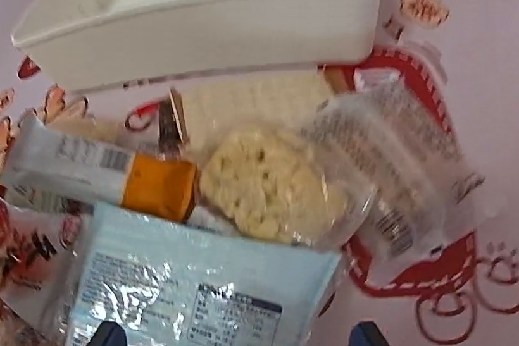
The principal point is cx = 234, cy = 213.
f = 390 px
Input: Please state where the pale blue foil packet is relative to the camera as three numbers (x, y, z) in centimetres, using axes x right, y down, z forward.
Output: [-1.9, 4.7, 18.4]
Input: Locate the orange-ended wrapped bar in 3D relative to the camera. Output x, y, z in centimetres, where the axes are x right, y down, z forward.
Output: [-8.2, -3.0, 22.6]
